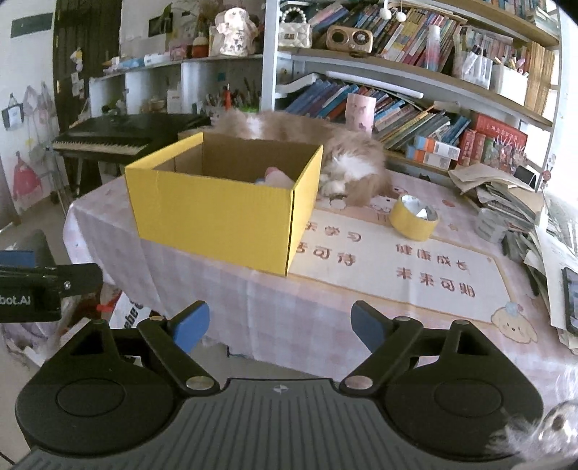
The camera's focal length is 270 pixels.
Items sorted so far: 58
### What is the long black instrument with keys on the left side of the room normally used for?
Playing music

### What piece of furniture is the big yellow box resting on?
Table

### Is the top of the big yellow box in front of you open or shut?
Open

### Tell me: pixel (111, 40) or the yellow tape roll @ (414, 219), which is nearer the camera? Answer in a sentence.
The nearer one is the yellow tape roll @ (414, 219).

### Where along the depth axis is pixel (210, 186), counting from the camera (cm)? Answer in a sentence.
That's 29 centimetres.

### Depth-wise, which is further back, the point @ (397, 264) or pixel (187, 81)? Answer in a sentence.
It's pixel (187, 81).

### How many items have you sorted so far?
58 items

